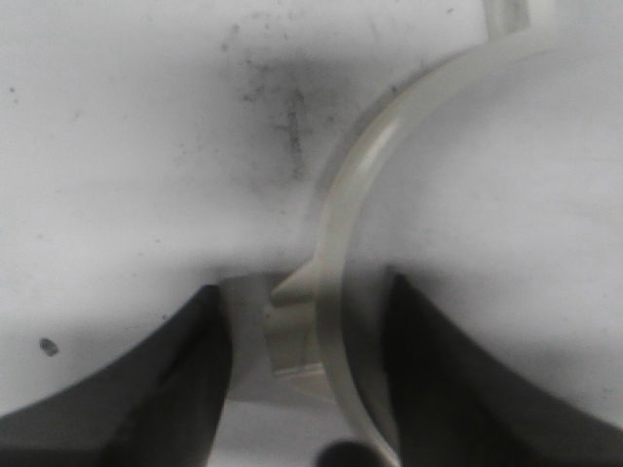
**Is the surface at (584, 125) less than 54 mm out from the lens?**
nope

**Which one is farther, camera-wise: the surface at (543, 376) or the surface at (463, 441)?**
the surface at (543, 376)

**Quick one: depth of the surface at (214, 414)? In millimetres, please.**
approximately 108 mm

**How far is the surface at (503, 342) from me, looking through this camera? In millimetres, please.**
approximately 125 mm

**I want to know how far the surface at (370, 334) is from the camera. In millimetres, please.**
approximately 124 mm

**distance camera the surface at (515, 330)
In millimetres, please.**
approximately 125 mm

